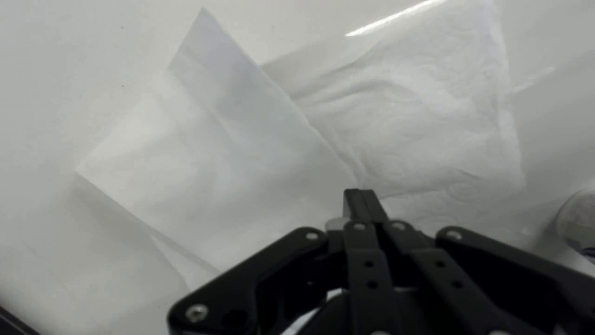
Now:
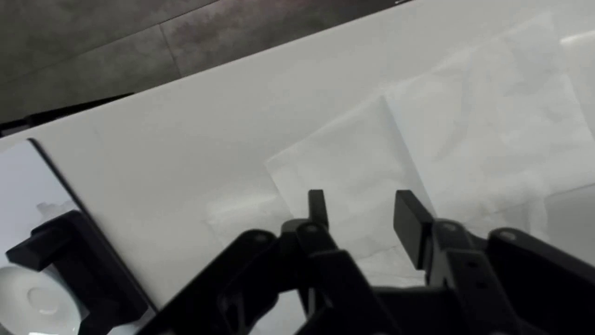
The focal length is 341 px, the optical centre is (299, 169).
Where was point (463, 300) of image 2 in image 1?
on the gripper
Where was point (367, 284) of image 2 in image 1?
on the gripper
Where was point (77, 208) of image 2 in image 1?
out of view
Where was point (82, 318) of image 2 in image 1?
out of view
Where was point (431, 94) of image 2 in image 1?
out of view
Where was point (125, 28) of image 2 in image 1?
out of view
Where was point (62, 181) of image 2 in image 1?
out of view
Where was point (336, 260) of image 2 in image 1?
on the gripper
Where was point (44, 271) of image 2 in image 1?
out of view
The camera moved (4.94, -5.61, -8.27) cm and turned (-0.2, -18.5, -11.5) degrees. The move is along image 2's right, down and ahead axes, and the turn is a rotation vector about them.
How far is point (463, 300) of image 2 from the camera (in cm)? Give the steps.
Same point in image 1: it moves with the camera, so can't triangulate
Depth by eye ≈ 8.2 cm
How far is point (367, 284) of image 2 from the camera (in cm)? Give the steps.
Same point in image 1: it moves with the camera, so can't triangulate
Depth by eye ≈ 9.1 cm
